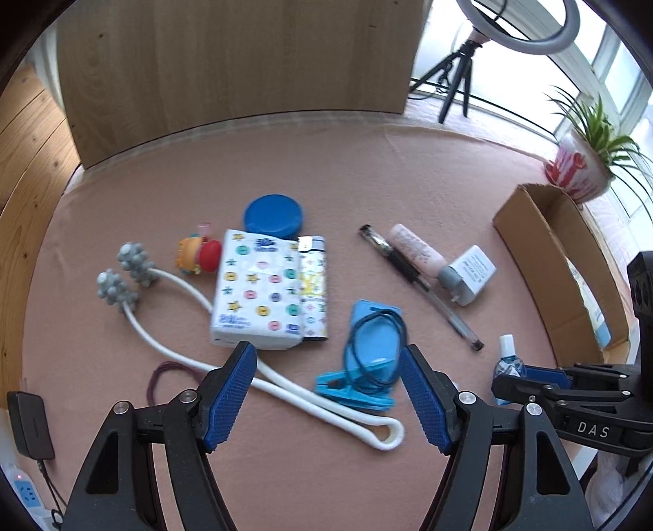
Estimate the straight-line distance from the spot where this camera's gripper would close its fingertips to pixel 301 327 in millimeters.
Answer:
26

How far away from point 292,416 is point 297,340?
5.2cm

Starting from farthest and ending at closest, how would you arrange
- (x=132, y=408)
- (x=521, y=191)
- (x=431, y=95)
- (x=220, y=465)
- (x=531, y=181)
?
(x=431, y=95), (x=531, y=181), (x=521, y=191), (x=220, y=465), (x=132, y=408)

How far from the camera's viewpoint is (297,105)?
1.011 ft

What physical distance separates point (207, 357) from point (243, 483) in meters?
0.09

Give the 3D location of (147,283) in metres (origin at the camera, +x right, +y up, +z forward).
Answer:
(-0.145, -0.005, 0.166)

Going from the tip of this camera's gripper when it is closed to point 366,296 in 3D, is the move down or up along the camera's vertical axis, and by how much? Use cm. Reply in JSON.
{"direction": "up", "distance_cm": 2.1}

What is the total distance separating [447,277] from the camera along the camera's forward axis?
0.588ft

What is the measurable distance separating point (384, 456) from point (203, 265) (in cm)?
18.6

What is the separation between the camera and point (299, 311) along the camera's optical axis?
0.505ft

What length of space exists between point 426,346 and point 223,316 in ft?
0.47

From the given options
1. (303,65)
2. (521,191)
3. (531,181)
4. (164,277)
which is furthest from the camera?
(531,181)

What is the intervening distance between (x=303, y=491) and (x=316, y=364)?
9.3cm

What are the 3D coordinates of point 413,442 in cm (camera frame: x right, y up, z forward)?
(6.1, -11.7, 14.4)

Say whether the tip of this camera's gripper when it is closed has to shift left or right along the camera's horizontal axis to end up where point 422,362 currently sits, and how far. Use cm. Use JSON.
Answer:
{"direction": "right", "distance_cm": 3.9}

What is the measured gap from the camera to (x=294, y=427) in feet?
0.47

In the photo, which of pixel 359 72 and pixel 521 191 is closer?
pixel 521 191

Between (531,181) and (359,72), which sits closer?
(359,72)

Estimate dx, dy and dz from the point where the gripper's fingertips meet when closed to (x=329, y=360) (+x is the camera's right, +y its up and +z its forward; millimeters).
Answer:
(2, -22, 35)

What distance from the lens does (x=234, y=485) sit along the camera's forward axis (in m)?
0.12

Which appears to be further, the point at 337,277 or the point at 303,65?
the point at 303,65

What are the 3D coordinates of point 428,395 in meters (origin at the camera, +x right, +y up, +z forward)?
(0.036, -0.041, 0.077)

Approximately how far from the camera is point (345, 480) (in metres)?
0.13

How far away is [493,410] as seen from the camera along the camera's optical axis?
0.06 m

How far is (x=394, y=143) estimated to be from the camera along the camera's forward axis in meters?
0.30

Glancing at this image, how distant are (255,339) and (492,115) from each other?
2.688ft

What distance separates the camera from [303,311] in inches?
6.61
